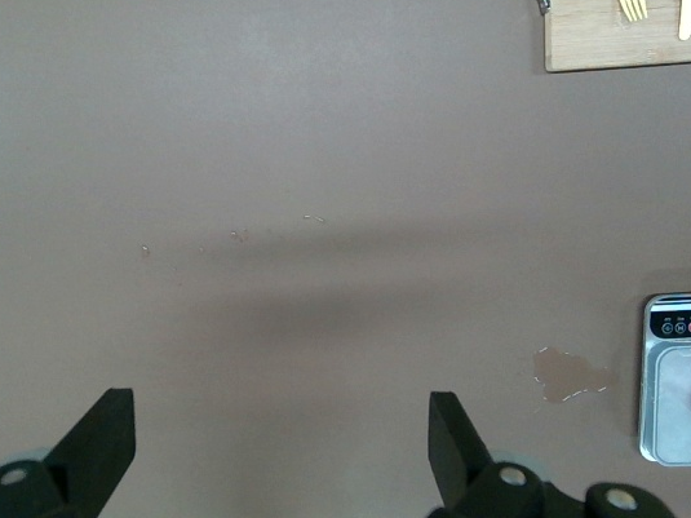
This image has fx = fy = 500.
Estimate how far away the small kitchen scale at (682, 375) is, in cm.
57.8
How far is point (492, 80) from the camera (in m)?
0.536
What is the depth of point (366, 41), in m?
0.530
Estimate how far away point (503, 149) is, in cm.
54.8
